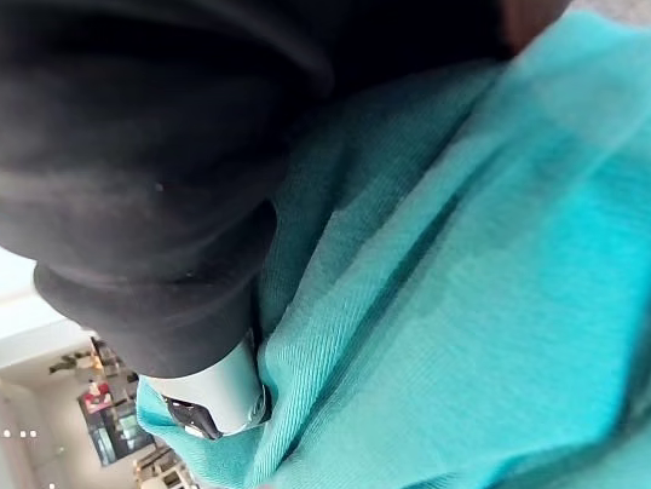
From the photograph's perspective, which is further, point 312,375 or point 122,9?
point 312,375

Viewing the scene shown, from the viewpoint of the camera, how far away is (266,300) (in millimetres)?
79

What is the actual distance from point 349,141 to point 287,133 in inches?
0.48

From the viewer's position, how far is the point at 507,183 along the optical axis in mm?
70

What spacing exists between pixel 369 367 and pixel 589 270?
0.046m

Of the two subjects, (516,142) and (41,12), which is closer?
(41,12)

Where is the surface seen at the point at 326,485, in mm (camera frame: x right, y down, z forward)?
(0, 59, 86)

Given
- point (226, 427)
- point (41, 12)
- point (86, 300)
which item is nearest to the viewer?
point (41, 12)

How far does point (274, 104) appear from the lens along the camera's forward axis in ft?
0.204

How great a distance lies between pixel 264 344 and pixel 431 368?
3.6cm

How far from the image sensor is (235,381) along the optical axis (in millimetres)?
78

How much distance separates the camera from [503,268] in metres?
0.071

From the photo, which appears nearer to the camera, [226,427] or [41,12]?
[41,12]

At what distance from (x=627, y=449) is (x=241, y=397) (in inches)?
3.13

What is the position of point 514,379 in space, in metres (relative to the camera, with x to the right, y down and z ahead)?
(0.038, 0.027, 0.073)

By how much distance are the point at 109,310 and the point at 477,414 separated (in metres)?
0.073

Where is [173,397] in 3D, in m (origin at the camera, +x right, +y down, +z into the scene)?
(-0.032, 0.033, 0.075)

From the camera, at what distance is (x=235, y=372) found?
77 mm

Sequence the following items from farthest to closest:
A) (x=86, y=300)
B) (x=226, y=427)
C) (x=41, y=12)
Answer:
1. (x=226, y=427)
2. (x=86, y=300)
3. (x=41, y=12)

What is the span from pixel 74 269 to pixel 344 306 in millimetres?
47

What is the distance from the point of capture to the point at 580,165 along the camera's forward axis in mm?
69

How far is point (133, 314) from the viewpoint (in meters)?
0.061

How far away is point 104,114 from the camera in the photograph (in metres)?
0.045
